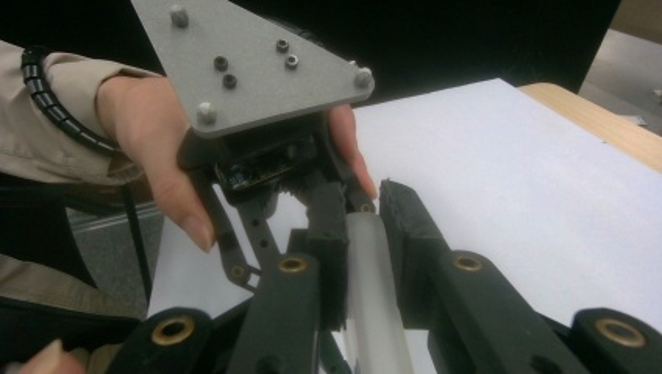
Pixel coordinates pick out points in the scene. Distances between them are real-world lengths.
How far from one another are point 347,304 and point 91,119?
0.647 feet

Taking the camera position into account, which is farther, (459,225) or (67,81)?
(459,225)

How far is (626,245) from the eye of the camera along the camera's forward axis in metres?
0.283

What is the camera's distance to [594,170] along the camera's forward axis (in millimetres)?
355

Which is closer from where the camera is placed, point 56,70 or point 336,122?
point 336,122

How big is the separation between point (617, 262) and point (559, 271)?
0.159 ft

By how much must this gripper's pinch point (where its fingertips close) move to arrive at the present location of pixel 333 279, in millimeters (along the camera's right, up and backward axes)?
(-8, -15, 35)

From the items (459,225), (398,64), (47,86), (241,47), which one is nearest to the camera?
(241,47)

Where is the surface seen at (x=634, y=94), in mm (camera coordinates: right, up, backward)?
(1529, 471, -1698)

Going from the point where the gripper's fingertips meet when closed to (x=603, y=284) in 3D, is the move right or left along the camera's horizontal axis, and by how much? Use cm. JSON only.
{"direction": "right", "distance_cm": 20.0}

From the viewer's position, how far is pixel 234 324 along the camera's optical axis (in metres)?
0.066

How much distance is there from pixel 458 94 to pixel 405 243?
485 millimetres

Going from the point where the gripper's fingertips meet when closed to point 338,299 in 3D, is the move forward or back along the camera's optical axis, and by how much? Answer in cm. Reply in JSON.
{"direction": "back", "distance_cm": 3.4}

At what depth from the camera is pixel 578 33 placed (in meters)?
1.126

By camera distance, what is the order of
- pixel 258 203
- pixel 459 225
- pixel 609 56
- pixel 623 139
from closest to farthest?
pixel 258 203 < pixel 459 225 < pixel 623 139 < pixel 609 56

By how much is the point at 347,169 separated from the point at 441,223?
0.606ft

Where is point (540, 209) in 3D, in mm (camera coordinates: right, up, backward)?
(200, -21, -322)

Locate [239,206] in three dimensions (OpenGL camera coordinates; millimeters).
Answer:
(-41, -9, -152)

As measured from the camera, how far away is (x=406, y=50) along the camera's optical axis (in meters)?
1.108

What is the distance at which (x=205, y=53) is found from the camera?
11.1cm

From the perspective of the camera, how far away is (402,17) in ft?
3.403

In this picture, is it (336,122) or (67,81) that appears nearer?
(336,122)

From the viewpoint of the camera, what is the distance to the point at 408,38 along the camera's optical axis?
1085 mm

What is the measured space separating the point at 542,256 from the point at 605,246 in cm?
5.4

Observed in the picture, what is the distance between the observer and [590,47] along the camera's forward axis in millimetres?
1112

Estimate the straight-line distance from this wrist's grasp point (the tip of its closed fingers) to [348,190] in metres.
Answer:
0.052

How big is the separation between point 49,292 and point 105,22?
634 mm
